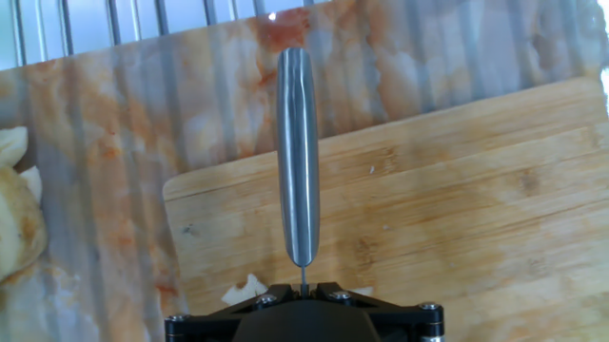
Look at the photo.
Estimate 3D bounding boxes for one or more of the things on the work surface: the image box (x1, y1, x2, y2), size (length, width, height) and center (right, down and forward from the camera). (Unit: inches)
peeled potato: [19, 166, 43, 204]; [1.0, 0.4, 0.7]; [-8.2, 0.4, 13.4] in

